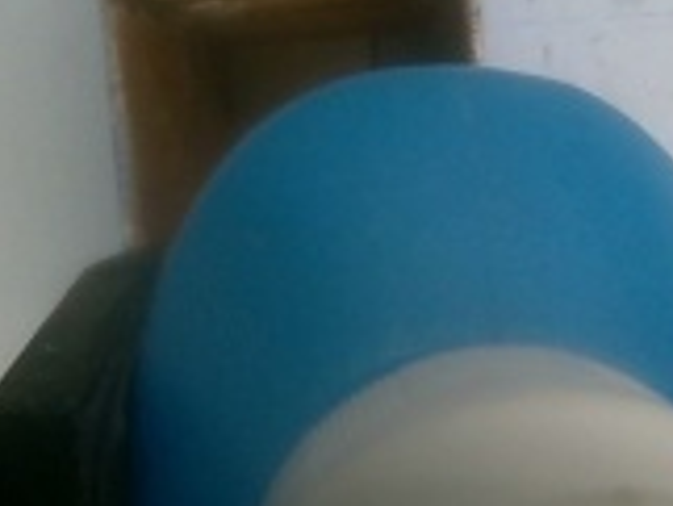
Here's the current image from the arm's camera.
Input: Is point column 315, row 278 farther from the camera than point column 624, row 14, or is it the other way around?
Output: Point column 624, row 14, by depth.
Input: Determine whether point column 261, row 14 is positioned farther from the camera than point column 411, row 265.
Output: Yes
Input: Of point column 512, row 56 and point column 206, row 416, which lies nearer to the camera?
Output: Point column 206, row 416 sits closer.
Input: What distance separates point column 98, row 382 from the camera? (Unit: centimetres)
Output: It's 7.8 centimetres away.
Input: what is distance between point column 624, row 14 and point column 98, row 382
(Unit: centimetres)
Output: It's about 38.5 centimetres.
